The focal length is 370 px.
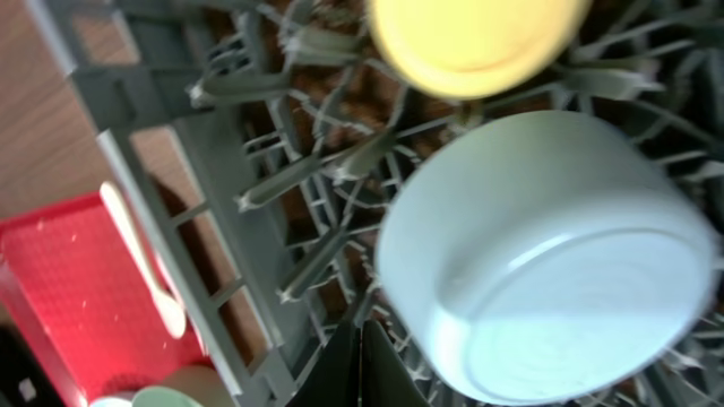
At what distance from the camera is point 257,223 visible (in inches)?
9.80

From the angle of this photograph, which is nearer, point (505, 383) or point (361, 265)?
point (505, 383)

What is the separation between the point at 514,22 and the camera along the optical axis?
0.10 meters

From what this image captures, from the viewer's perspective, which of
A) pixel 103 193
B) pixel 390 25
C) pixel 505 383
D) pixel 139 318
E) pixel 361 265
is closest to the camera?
pixel 390 25

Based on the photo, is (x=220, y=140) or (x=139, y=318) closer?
(x=220, y=140)

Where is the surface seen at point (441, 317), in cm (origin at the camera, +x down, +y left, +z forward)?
(3.7, -2.7, 11.9)

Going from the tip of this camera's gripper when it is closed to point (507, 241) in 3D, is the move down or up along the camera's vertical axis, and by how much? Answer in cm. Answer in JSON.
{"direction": "up", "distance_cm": 2.3}

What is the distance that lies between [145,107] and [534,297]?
20.5 centimetres

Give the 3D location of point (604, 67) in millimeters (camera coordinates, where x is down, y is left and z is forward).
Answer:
(-55, -101, 149)

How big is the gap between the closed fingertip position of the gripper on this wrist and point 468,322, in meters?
0.04

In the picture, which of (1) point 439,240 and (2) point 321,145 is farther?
(2) point 321,145

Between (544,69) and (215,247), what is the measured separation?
270mm

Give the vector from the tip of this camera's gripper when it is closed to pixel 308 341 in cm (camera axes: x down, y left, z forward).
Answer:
(7.0, 3.8, 18.0)

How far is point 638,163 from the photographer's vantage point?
117 millimetres

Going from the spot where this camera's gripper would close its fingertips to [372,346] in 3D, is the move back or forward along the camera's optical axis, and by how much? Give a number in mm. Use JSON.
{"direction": "back", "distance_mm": 19}

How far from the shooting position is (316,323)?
285 millimetres

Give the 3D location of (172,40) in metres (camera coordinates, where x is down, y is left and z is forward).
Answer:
(-0.100, 0.114, 0.224)

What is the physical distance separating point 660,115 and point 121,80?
0.886 ft

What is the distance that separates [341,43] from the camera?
17.3 centimetres

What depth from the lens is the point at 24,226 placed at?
0.38 meters

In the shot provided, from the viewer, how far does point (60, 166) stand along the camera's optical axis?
342mm

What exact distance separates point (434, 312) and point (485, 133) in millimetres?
66

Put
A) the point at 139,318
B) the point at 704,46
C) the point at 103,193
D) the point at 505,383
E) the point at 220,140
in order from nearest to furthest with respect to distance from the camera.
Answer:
the point at 505,383 < the point at 704,46 < the point at 220,140 < the point at 103,193 < the point at 139,318

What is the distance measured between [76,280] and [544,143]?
0.46 m

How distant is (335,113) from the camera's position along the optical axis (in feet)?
0.75

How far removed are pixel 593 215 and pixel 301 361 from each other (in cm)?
22.2

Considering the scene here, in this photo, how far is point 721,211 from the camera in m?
0.18
